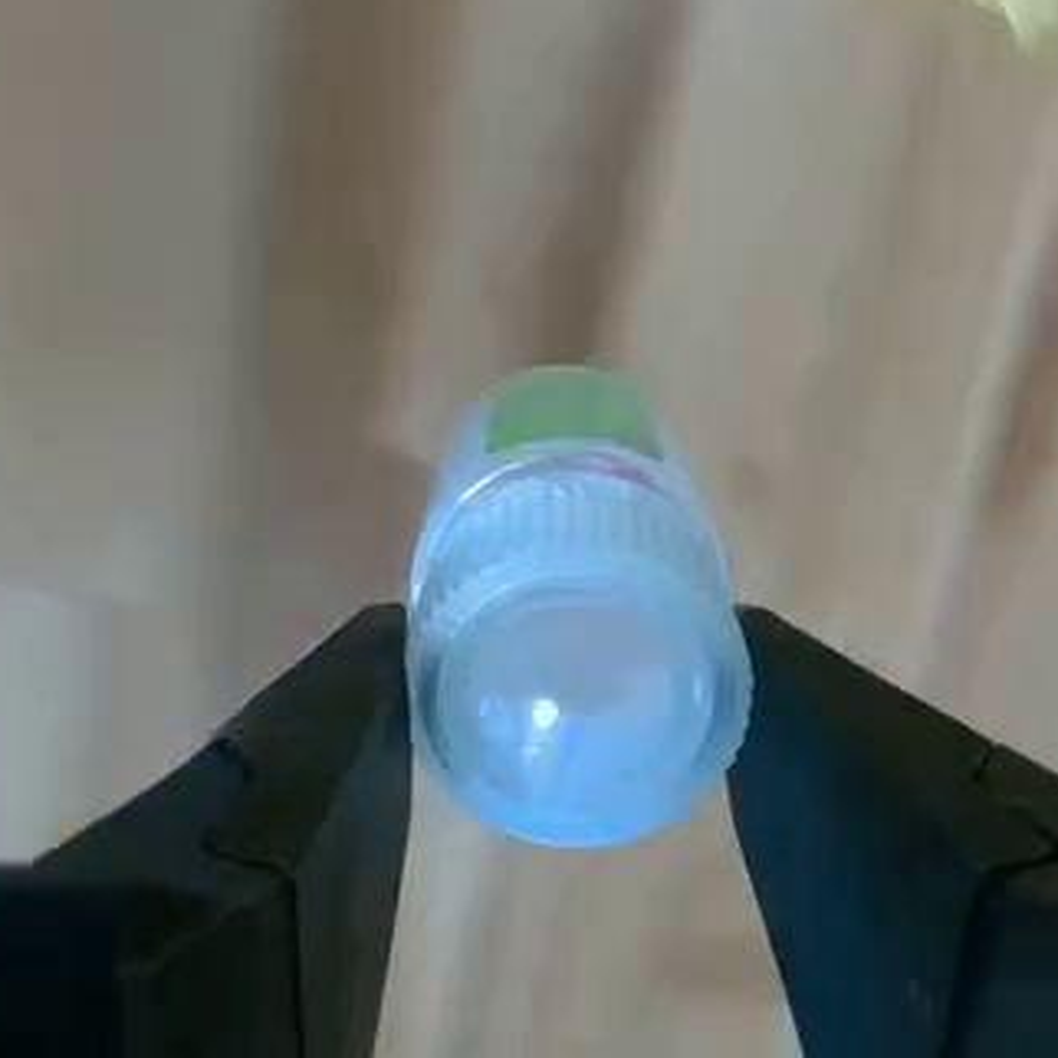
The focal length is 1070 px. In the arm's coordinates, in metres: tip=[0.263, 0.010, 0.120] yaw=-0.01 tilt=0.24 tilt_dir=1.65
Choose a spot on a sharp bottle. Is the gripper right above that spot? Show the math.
Sharp bottle: at (570, 622)
Going straight down, the gripper lands at: (584, 660)
Offset right in the image ≈ -0.003 m
Offset up in the image ≈ 0.010 m
Image right, in the arm's axes = (cos(yaw), sin(yaw)) = (cos(-0.01), sin(-0.01)) = (1.000, -0.010)
Image up, in the arm's axes = (-sin(yaw), cos(yaw)) = (0.010, 1.000)
Move = offset right · image right + offset up · image up = -0.003 · (1.000, -0.010) + 0.010 · (0.010, 1.000) = (-0.003, 0.010) m
Target = tip + move = (0.263, 0.010) + (-0.003, 0.010) = (0.260, 0.020) m
Length of the move = √((-0.003)² + 0.010²) = 0.010 m
Lined up (within 0.02 m)? 0.010 < 0.02, so yes
